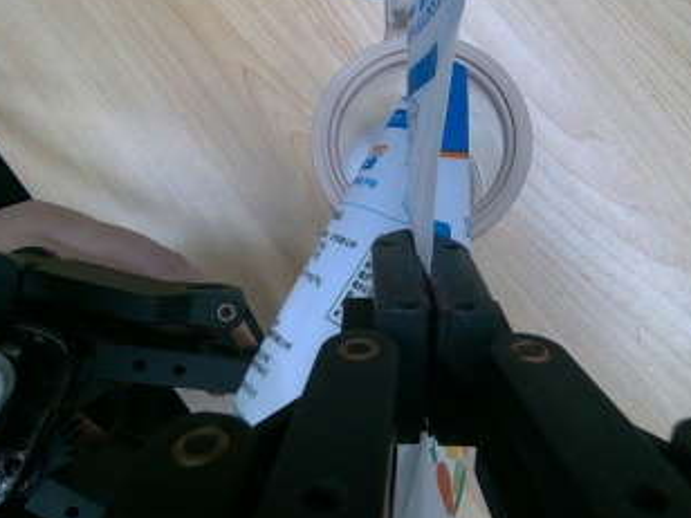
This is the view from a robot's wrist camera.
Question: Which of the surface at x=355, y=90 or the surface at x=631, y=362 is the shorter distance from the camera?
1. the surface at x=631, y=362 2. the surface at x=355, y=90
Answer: 2. the surface at x=355, y=90

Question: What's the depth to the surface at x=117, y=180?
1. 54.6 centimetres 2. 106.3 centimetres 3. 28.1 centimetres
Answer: 3. 28.1 centimetres

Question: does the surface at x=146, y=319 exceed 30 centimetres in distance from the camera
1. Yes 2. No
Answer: 2. No

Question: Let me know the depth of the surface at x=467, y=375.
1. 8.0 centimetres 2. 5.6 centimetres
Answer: 1. 8.0 centimetres

